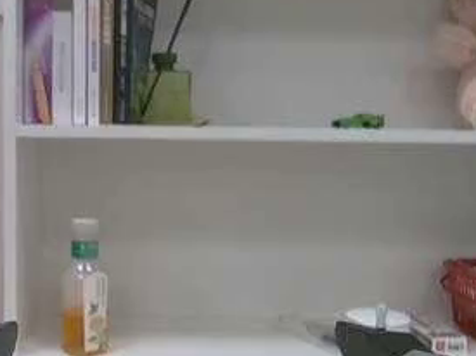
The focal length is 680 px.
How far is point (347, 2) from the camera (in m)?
1.202
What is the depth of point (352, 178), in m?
1.227
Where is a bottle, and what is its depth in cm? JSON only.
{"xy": [83, 282], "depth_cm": 100.9}
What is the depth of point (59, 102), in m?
1.036
